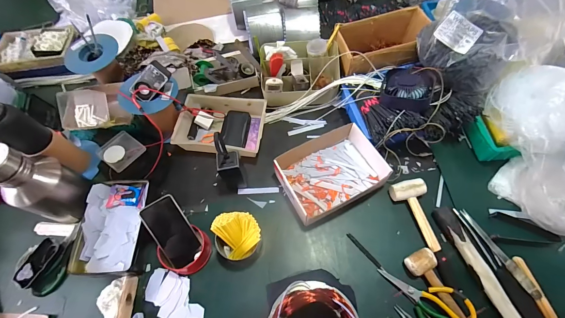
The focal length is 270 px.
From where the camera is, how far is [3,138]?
571 millimetres

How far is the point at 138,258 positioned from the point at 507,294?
32.18 inches

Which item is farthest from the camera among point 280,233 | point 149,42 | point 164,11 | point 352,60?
point 164,11

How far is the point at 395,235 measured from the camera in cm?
66.3

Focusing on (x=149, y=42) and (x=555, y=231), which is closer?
(x=555, y=231)

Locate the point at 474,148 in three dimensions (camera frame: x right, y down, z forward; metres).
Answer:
(0.532, -0.029, 0.750)

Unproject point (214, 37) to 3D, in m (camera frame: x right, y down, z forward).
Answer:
(-0.257, -0.461, 1.027)

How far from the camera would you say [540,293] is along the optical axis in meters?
0.57

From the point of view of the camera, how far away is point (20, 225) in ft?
2.28

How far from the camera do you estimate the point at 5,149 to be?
0.53 metres

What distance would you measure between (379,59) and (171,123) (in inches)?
24.44

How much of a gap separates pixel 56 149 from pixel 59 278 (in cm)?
31.3

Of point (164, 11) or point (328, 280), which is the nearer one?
point (328, 280)

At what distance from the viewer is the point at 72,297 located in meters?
0.63

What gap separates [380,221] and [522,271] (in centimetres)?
30.6

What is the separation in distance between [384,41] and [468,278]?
716 mm

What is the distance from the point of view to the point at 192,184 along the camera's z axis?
29.51 inches

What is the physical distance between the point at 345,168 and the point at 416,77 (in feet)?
0.94

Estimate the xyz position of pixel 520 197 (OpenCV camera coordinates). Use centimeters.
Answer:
(57.4, 9.3, 65.1)

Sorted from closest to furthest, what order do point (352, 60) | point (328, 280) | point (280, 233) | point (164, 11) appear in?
1. point (328, 280)
2. point (280, 233)
3. point (352, 60)
4. point (164, 11)

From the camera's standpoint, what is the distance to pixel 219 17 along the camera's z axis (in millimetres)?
1083

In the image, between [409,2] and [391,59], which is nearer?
[391,59]

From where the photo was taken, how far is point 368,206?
688 millimetres
